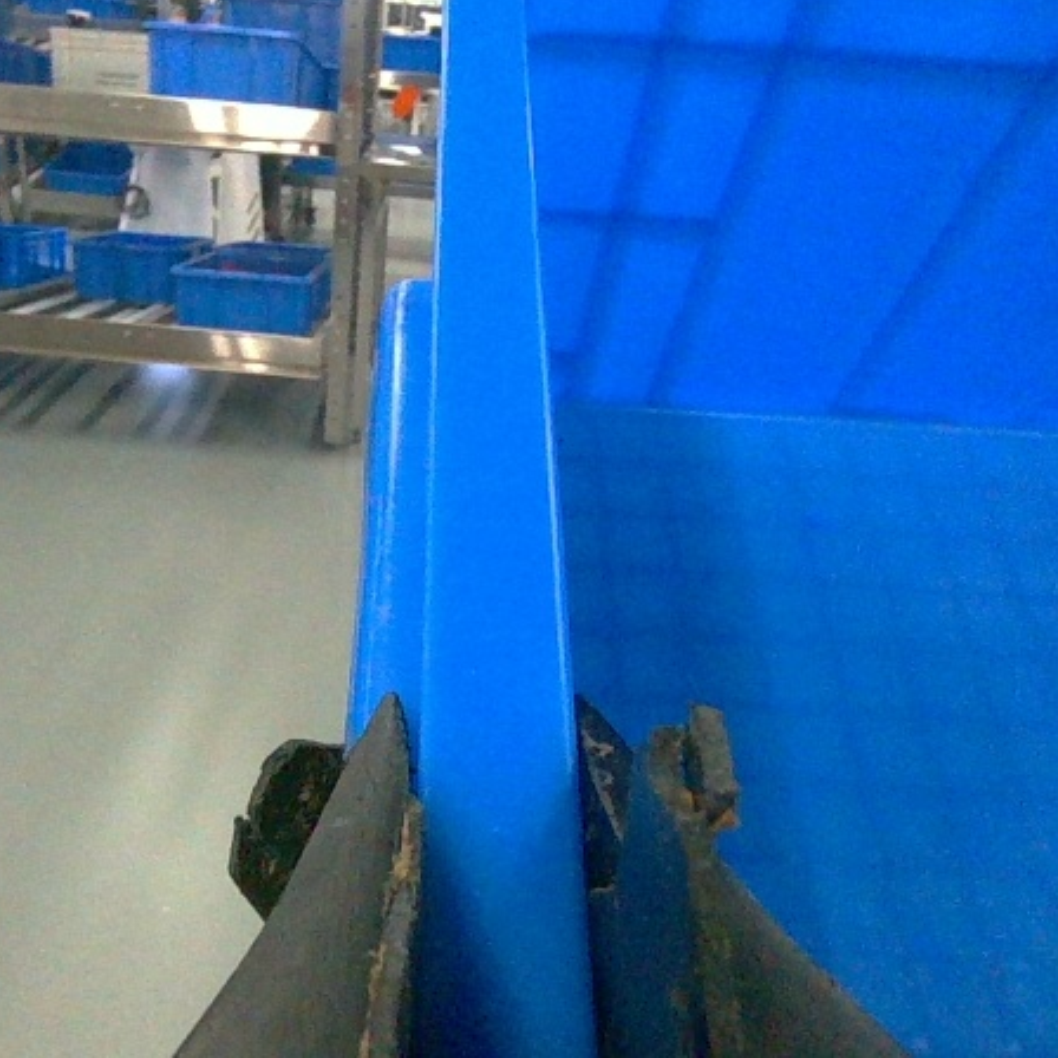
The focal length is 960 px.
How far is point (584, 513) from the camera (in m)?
0.298
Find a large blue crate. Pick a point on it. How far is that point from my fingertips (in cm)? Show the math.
Where the fingertips would meet: at (491, 728), depth ≈ 10.0 cm
Large blue crate: at (199, 60), depth ≈ 191.0 cm
Forward = object depth − fingertip depth = 191.0 − 10.0 = 181.0 cm
Right of the fingertips ≈ -42.7 cm
Down from the fingertips ≈ -93.1 cm
Total distance = √(forward² + right² + down²) = √(181.0² + (-42.7)² + (-93.1)²) = 208.0 cm
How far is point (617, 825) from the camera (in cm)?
7.8
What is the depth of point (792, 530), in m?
0.296
